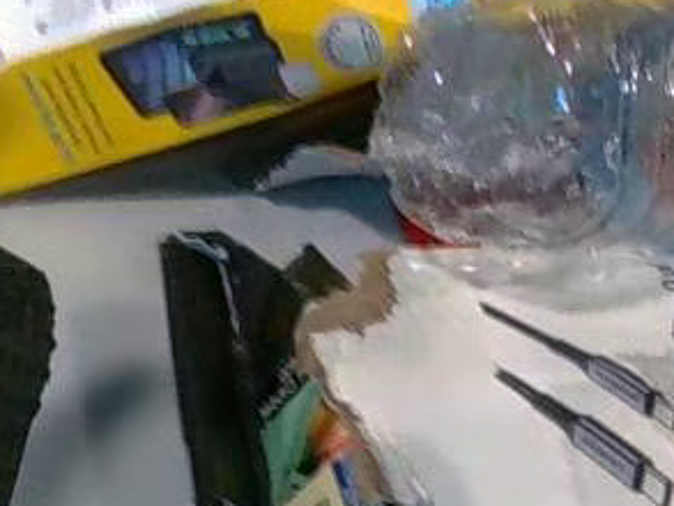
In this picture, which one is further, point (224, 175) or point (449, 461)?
point (224, 175)

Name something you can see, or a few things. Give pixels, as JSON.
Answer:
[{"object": "crushed clear water bottle", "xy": [652, 116]}]

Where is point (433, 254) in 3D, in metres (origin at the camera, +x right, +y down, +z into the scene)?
(0.019, 0.000, 0.189)

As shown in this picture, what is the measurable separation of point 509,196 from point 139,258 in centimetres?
9.7

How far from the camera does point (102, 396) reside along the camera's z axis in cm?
19.9

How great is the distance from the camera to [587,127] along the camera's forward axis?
181 mm

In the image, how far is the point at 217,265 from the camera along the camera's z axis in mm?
192

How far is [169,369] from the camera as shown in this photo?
0.20 meters

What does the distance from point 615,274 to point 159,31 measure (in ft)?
0.39

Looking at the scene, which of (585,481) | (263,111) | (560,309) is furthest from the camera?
(263,111)

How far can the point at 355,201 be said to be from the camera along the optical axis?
25.2 cm

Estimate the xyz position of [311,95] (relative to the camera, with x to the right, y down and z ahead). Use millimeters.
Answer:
(-7, -40, 233)

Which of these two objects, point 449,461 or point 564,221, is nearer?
point 449,461

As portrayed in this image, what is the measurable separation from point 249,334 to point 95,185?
0.10 metres

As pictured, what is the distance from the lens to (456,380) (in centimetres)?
15.4

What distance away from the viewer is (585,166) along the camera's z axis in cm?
18.3

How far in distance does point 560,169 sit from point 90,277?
116 mm

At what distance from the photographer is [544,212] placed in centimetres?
18.7
